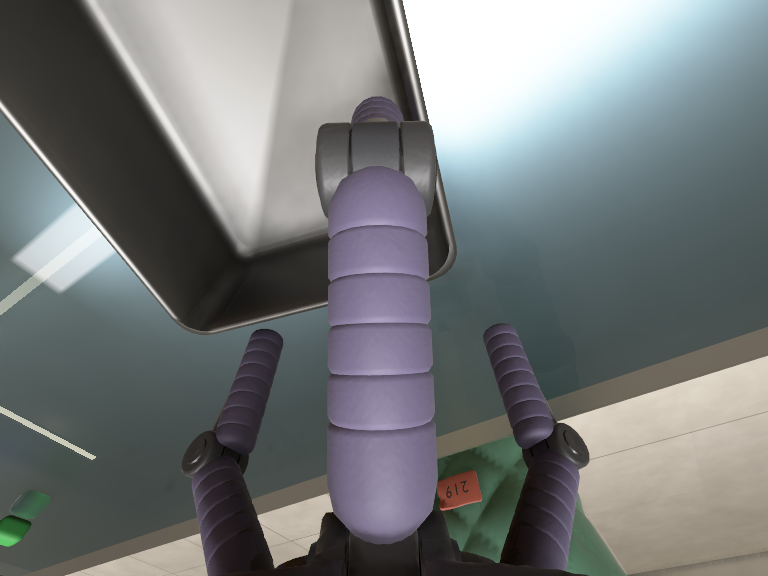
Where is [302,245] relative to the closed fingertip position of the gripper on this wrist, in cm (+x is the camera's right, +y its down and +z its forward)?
(-3.6, -1.8, 2.7)

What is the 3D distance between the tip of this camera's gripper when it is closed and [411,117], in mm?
62

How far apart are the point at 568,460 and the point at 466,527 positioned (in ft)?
1.51

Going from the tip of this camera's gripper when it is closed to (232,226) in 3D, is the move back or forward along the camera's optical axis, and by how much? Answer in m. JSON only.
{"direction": "forward", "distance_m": 0.026}

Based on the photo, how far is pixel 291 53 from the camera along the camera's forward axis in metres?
0.12

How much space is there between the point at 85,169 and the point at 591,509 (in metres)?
2.69

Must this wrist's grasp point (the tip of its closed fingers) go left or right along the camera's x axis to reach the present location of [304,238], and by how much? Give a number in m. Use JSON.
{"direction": "left", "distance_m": 0.035}

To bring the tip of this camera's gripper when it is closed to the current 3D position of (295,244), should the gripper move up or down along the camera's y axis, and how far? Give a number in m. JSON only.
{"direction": "up", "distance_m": 0.018}

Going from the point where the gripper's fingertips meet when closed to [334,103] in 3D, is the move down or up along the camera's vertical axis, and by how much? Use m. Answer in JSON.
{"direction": "up", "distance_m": 0.067}

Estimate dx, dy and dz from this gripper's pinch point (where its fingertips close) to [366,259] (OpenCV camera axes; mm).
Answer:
(-1, -2, -91)

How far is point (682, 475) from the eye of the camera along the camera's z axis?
183.5 centimetres

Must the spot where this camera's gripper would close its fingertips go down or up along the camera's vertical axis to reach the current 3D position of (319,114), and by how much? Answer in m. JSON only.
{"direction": "up", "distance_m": 0.064}

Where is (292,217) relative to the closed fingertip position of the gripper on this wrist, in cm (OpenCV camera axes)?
(-4.0, -3.0, 2.3)

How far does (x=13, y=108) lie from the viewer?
8.7 centimetres

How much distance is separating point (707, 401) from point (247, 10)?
2.07 m

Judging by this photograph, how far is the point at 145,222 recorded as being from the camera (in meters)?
0.12

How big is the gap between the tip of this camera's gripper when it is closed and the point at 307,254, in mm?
39

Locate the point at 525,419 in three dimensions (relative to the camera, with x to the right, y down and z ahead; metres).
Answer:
(0.047, 0.043, 0.116)

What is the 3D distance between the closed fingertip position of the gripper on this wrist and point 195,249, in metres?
0.07

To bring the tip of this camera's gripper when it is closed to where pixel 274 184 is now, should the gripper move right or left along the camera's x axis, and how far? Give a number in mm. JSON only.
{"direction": "left", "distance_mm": 45}
